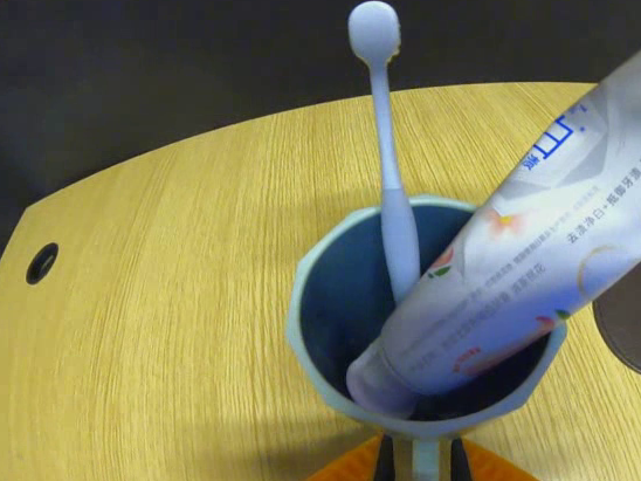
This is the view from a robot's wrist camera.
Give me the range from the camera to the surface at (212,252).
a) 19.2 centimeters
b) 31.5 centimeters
b

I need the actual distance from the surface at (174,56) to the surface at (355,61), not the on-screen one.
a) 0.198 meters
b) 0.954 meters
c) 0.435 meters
a

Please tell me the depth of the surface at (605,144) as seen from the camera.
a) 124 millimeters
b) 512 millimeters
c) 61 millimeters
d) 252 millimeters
c

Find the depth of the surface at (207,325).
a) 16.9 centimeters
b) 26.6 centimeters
b

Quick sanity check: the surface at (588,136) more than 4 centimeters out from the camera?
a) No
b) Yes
b

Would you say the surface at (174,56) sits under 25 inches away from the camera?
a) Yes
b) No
a

